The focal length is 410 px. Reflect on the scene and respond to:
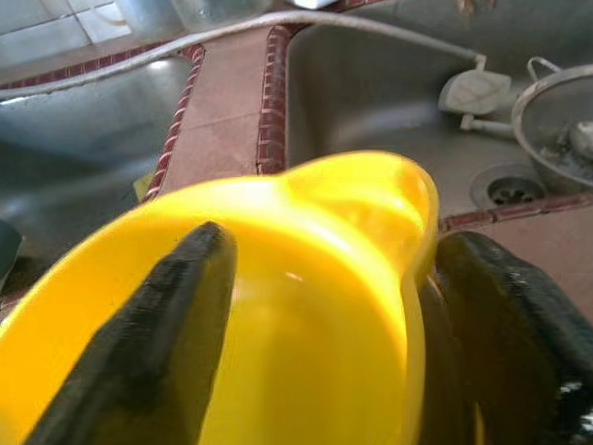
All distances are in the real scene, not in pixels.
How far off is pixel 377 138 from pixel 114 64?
309mm

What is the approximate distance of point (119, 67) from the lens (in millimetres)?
438

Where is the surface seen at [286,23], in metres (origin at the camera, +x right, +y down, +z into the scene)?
(-0.010, -0.199, 0.401)

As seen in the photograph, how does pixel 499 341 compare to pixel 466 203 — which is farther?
pixel 466 203

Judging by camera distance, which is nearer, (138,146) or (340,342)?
(340,342)

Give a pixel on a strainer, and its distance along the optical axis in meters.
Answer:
(576, 136), 0.378 meters

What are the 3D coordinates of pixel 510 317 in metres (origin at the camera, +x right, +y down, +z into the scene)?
(0.037, 0.016, 0.069)

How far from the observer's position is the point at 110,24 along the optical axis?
1.642 ft

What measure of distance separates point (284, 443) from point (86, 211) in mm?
512

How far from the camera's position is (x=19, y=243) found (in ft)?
1.746

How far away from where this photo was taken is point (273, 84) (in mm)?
317

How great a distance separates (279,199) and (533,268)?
0.081 m

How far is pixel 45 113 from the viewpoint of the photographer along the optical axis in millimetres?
485

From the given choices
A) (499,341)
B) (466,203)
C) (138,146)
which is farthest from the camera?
(138,146)

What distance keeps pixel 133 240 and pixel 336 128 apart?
0.364 meters

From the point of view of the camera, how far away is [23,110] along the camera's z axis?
1.586 ft

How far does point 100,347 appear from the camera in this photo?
0.061m

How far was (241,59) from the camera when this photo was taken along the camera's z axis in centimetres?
36.1
